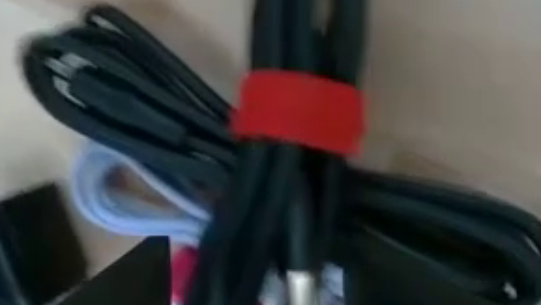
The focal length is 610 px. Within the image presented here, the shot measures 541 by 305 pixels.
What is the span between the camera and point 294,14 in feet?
0.40

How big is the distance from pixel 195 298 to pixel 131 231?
0.190ft

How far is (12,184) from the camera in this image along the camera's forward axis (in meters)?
0.22

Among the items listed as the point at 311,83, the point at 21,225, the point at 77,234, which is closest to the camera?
the point at 311,83

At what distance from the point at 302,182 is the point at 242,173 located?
0.48 inches

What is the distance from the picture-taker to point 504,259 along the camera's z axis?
134 millimetres

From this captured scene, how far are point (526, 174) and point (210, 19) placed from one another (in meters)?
0.09

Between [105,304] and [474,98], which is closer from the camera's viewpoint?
[105,304]

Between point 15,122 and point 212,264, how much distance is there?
0.402 feet

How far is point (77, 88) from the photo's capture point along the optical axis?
16.5 centimetres

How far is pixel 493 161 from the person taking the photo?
0.490 ft

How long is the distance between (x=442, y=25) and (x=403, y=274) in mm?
77

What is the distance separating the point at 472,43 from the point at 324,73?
0.04 metres

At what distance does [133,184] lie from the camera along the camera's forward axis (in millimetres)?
192

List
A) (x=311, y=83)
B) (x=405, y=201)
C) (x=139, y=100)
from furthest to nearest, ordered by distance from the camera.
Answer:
(x=139, y=100), (x=405, y=201), (x=311, y=83)

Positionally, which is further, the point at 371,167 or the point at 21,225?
the point at 21,225

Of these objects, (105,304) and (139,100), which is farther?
(139,100)

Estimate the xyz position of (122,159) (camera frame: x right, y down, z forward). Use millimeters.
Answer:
(-46, 2, 182)

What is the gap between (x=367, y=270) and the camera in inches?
3.68

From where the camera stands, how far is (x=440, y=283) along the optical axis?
0.287 feet

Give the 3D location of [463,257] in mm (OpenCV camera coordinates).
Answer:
(42, 23, 138)

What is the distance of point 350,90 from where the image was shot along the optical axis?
0.407 feet

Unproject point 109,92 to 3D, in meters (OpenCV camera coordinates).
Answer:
(-0.044, -0.016, 0.161)
